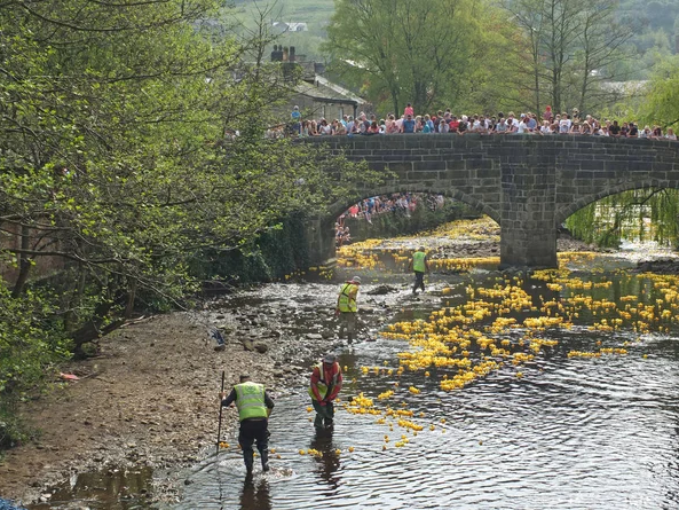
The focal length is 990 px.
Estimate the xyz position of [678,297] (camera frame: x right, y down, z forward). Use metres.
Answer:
(11.58, 1.45, 33.90)

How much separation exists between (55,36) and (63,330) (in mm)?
6634

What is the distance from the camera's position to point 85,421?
61.1ft

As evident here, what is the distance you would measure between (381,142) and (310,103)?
78.6 feet

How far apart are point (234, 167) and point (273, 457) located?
14668mm

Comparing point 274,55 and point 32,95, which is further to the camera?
point 274,55

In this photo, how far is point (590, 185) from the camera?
4078 cm

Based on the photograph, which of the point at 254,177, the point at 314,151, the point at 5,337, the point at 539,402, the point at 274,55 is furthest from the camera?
the point at 274,55

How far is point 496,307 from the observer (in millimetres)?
32622

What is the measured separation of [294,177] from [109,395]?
17293 mm

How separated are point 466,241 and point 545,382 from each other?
2932 centimetres

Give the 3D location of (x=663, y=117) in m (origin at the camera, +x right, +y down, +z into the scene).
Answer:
(14.48, -6.14, 44.34)

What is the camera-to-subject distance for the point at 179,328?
93.5 feet

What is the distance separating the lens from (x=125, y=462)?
17033mm

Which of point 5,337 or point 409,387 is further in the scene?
point 409,387

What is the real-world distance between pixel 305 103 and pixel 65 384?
4834 centimetres

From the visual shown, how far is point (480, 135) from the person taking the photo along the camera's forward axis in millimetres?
41028

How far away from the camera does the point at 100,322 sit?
2277 centimetres

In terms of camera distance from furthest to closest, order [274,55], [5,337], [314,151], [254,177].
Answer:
[274,55] > [314,151] > [254,177] > [5,337]

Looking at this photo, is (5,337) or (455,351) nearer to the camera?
(5,337)

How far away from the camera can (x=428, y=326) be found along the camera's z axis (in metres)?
29.2

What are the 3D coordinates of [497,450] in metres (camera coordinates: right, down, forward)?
(2.87, 3.55, 18.01)

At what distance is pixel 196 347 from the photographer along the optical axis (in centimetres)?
2600
